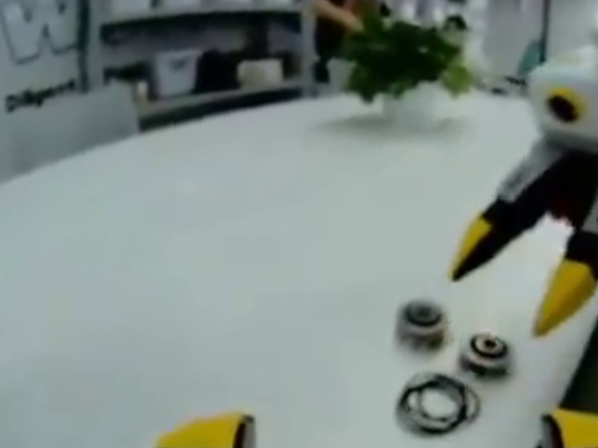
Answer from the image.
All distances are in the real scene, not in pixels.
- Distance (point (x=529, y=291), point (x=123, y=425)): 14.9 inches
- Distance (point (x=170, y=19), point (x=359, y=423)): 99.1 inches
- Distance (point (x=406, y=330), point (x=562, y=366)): 5.2 inches
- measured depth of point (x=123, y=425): 9.4 inches
